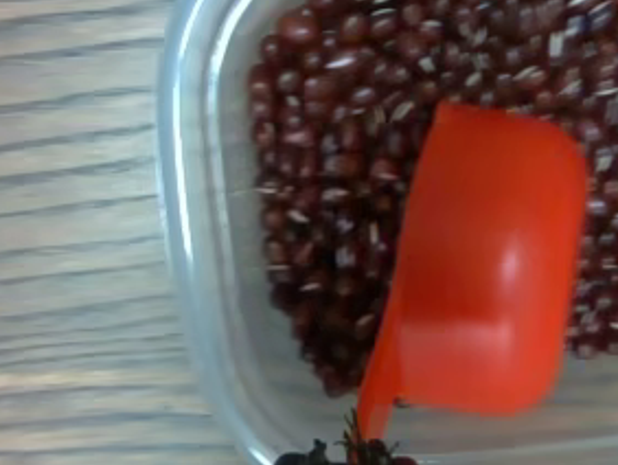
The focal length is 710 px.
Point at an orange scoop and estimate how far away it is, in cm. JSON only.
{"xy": [470, 345], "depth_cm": 12.8}
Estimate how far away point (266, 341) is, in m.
0.197
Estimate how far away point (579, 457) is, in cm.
21.2
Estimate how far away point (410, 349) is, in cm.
12.9
